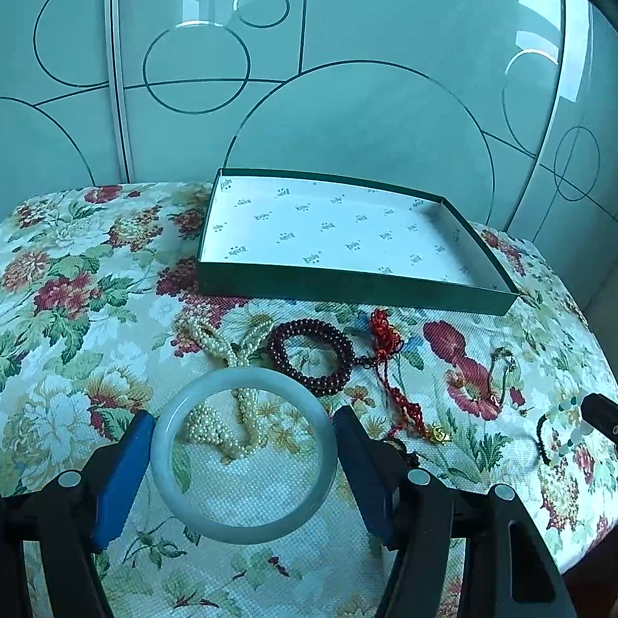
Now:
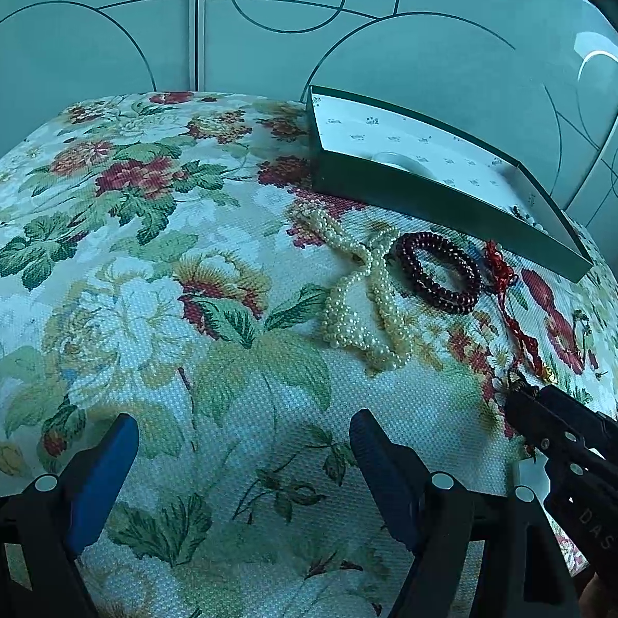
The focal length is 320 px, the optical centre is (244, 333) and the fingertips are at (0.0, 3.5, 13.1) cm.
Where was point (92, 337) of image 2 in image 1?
[33, 439]
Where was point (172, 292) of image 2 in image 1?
[83, 404]
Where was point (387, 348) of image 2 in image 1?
[236, 441]
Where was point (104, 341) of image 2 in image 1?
[41, 442]
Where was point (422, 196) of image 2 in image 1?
[304, 281]
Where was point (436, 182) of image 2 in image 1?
[313, 268]
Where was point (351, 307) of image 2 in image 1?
[213, 408]
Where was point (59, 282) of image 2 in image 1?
[10, 394]
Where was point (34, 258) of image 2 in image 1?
out of view
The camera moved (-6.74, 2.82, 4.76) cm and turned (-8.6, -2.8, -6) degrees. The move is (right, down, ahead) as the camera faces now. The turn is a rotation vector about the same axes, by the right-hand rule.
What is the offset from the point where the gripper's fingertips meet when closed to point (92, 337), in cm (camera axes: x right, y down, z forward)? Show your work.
In image 1: (33, 439)
Lens distortion: too large to triangulate
Depth by eye ≈ 14.2 cm
Right of the camera ≈ -7.3 cm
Down from the camera ≈ 0.2 cm
From the fingertips = (right, down, depth) - fingertips = (-7.3, 0.2, 14.2) - (0.0, 3.5, 13.1) = (-7.3, -3.3, 1.1) cm
Is that point where the fingertips would close? no
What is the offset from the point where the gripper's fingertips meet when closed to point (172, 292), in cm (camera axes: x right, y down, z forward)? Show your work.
In image 1: (83, 404)
Lens distortion: too large to triangulate
Depth by eye ≈ 15.7 cm
Right of the camera = (x - centre x) × depth / focal length = (172 - 244) × 15.7 / 320 = -3.5 cm
Down from the camera = (y - centre y) × depth / focal length = (292 - 333) × 15.7 / 320 = -2.0 cm
From the fingertips = (right, down, depth) - fingertips = (-3.5, -2.0, 15.7) - (0.0, 3.5, 13.1) = (-3.5, -5.5, 2.6) cm
Is that point where the fingertips would close? no
